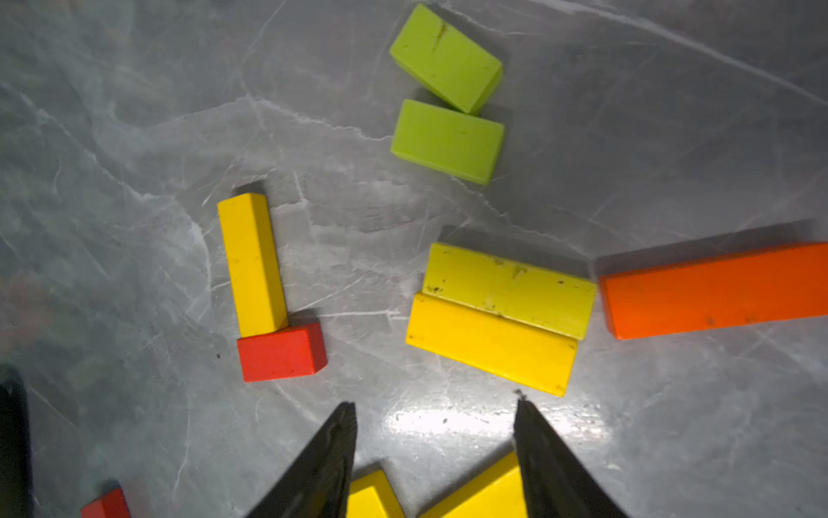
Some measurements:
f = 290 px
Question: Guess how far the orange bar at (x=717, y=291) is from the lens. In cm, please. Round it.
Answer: approximately 13 centimeters

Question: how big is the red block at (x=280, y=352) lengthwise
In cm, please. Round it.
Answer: approximately 6 centimeters

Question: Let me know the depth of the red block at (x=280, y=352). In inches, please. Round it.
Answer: approximately 8 inches

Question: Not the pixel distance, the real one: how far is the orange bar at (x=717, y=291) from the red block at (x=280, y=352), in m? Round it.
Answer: approximately 0.25 meters

